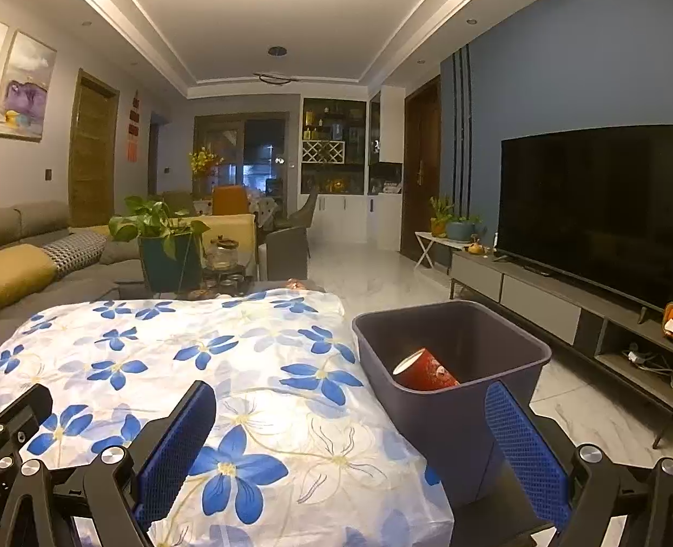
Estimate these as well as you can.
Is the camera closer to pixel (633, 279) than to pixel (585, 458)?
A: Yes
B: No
B: No
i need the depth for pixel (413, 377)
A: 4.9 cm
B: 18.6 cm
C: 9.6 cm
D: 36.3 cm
D: 36.3 cm
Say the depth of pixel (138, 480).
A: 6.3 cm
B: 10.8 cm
A: 6.3 cm
